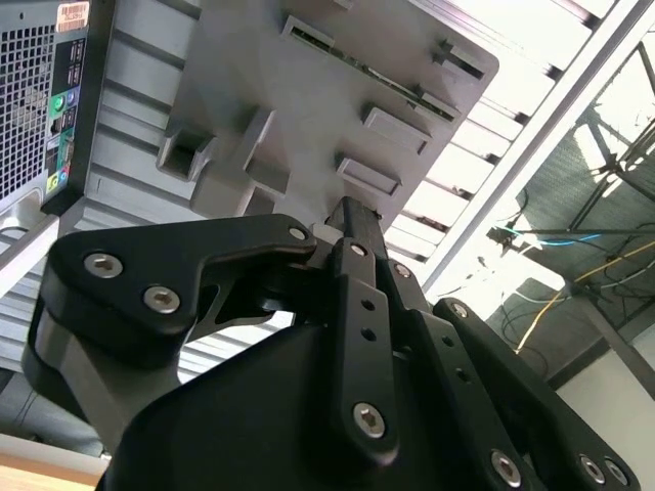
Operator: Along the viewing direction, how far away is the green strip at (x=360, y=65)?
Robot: 30.8 centimetres
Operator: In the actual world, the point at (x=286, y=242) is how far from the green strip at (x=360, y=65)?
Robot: 24.2 centimetres
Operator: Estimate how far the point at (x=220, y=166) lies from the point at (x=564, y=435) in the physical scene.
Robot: 19.1 centimetres
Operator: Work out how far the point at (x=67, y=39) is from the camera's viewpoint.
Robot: 26.8 centimetres
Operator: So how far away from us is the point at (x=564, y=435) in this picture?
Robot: 8.7 centimetres
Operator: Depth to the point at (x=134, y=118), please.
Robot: 34.1 centimetres
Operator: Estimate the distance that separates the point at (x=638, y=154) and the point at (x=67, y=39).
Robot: 145.5 centimetres
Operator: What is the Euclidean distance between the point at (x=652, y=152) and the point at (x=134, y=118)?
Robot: 143.8 centimetres
